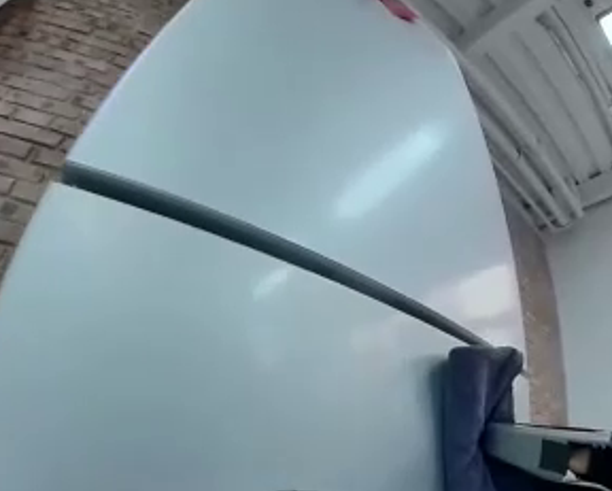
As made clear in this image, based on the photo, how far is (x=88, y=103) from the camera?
862 millimetres

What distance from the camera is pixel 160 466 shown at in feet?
0.344

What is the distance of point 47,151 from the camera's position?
737mm

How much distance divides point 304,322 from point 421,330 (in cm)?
10.8

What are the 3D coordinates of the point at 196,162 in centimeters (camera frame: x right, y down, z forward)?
(-6.1, -4.9, 18.3)

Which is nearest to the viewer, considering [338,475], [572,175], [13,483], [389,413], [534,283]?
[13,483]

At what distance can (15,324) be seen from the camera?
0.332 ft

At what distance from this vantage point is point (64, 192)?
137 mm

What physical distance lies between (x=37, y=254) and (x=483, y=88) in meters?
2.278

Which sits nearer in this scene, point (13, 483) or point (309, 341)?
point (13, 483)

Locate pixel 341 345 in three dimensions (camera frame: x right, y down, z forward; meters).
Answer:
(0.021, 0.058, 0.184)

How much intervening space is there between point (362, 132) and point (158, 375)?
270 mm

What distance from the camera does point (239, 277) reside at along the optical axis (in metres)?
0.166

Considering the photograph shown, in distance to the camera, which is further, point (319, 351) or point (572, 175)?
point (572, 175)

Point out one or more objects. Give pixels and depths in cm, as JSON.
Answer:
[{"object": "mini fridge", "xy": [247, 370], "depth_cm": 14.6}, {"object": "cloth", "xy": [477, 434], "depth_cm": 19.3}]

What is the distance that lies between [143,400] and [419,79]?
22.13 inches

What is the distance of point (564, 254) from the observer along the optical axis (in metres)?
2.640

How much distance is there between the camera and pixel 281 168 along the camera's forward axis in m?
0.220
